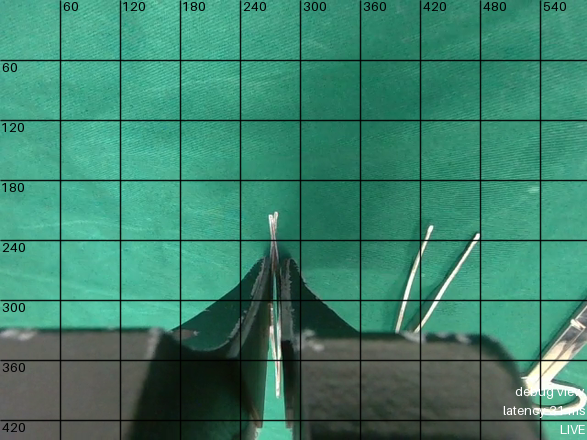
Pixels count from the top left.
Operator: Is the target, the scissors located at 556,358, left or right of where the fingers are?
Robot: Right.
